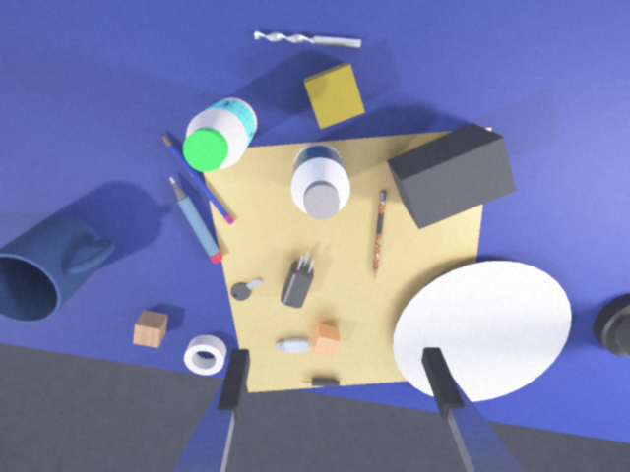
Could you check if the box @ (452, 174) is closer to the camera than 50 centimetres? Yes.
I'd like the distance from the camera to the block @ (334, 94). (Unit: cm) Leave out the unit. 34.6
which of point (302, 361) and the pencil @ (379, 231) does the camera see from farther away point (302, 361)
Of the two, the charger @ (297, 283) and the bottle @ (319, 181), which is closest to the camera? bottle
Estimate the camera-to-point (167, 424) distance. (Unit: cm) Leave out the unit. 174.7
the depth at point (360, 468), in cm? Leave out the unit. 190.5
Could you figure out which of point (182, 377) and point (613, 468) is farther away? point (613, 468)
